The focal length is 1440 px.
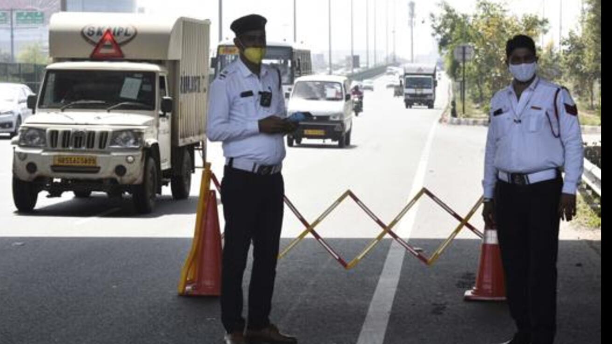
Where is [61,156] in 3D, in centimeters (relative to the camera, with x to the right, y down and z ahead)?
(-313, -20, 1843)

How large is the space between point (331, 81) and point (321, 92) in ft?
1.69

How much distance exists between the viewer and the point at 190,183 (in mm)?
22432

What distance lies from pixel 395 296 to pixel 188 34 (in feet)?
34.7

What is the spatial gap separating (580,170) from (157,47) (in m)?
12.1

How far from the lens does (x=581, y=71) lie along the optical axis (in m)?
67.6

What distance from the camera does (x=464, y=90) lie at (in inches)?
2733

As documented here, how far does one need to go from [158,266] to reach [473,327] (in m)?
4.19

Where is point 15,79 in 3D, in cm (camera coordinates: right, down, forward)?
(-1423, -453, 7025)

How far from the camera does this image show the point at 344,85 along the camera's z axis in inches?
1583

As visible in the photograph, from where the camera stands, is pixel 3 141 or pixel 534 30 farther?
pixel 534 30

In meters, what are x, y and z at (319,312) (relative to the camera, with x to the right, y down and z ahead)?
(0.10, 1.03, 10.60)

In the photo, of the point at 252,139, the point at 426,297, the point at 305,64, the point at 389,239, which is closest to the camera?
the point at 252,139

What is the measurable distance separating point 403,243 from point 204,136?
1063 cm

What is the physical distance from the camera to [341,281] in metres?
12.3

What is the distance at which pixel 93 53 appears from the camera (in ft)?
65.9

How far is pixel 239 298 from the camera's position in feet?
29.5

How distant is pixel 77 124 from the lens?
18587mm

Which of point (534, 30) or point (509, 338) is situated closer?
point (509, 338)

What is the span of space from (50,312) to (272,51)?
131ft

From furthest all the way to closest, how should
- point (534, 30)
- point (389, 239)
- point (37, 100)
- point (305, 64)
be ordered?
1. point (534, 30)
2. point (305, 64)
3. point (37, 100)
4. point (389, 239)

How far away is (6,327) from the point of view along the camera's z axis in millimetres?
9835

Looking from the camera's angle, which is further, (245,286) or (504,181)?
(245,286)
